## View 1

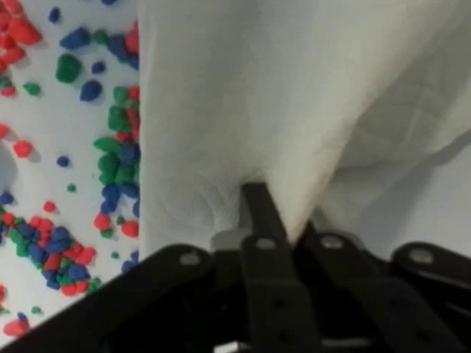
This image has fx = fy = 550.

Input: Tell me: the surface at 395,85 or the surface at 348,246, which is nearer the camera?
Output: Closer: the surface at 348,246
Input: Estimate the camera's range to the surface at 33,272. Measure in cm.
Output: 19.9 cm or so.
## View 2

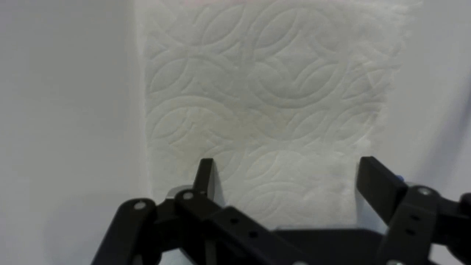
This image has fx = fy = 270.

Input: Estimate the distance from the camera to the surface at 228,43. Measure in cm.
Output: It's about 14.3 cm away.
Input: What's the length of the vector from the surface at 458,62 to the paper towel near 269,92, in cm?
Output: Somewhere around 11.3 cm.
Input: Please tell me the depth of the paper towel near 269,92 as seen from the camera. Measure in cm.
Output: It's 15.2 cm away.
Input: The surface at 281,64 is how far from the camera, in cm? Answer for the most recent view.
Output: Approximately 14.8 cm.
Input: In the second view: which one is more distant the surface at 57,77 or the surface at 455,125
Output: The farther one is the surface at 455,125.
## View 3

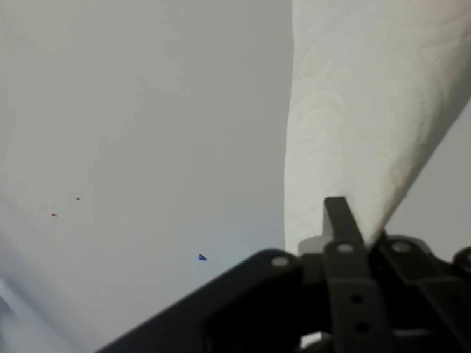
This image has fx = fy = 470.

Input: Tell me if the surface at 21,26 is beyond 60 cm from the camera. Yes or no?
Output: no
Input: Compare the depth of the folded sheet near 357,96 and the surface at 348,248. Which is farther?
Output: It would be the folded sheet near 357,96.
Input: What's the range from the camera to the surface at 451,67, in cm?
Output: Depth: 13.7 cm.
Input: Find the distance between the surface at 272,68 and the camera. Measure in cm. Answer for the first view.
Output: Around 15.8 cm.
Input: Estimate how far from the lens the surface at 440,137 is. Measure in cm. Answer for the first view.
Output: Close to 16.8 cm.
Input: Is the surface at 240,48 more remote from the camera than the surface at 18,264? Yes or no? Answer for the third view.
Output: no
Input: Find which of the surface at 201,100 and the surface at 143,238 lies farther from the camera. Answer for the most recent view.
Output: It would be the surface at 143,238.
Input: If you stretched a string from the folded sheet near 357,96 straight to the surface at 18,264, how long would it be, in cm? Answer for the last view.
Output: 66.9 cm or so.
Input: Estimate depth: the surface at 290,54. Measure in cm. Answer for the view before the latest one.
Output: That's 14.7 cm.
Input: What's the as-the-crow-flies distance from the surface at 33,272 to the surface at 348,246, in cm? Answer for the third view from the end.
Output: Close to 12.4 cm.
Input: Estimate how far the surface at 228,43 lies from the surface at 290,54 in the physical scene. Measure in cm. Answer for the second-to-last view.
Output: approx 3.4 cm
